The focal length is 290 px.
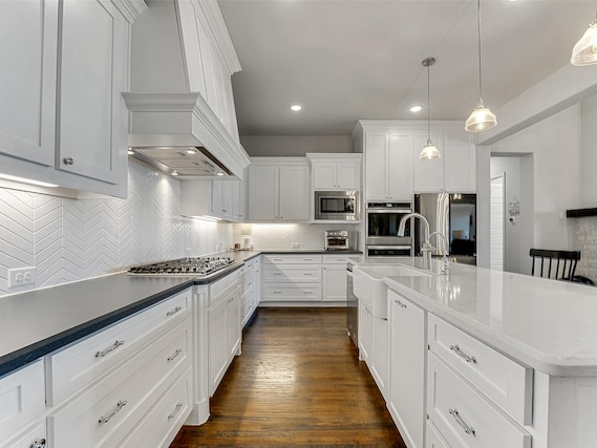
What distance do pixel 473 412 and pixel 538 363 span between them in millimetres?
423

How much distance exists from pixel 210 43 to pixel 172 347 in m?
2.30

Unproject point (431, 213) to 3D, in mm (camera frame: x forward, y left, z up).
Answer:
(4457, -2083, 164)

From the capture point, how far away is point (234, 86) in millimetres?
3507

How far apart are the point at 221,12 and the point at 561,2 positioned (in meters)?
2.62

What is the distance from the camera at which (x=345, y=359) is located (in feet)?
8.93

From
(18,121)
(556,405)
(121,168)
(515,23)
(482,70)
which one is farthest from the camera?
(482,70)

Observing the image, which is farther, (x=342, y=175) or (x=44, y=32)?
(x=342, y=175)

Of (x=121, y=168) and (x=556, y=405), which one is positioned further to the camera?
(x=121, y=168)

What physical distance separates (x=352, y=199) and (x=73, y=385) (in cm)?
430

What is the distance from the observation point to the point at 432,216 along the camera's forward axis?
14.6 ft

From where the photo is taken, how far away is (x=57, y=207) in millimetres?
1533

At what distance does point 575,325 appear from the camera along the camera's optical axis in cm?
82

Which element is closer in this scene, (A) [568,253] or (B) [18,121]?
(B) [18,121]

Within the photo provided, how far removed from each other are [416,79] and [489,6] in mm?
1112

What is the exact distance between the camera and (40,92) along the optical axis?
1.07m

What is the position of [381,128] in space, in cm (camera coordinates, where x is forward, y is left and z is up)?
(457, -133, 152)

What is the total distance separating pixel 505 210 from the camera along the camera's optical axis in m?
6.04

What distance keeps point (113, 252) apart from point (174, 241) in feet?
2.89

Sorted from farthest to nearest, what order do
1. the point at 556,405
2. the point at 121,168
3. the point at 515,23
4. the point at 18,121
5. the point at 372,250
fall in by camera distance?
the point at 372,250, the point at 515,23, the point at 121,168, the point at 18,121, the point at 556,405

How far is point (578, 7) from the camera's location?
7.25 ft

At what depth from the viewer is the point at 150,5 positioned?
71.5 inches

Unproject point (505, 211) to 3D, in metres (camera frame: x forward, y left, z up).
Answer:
(6.04, -4.39, 0.27)
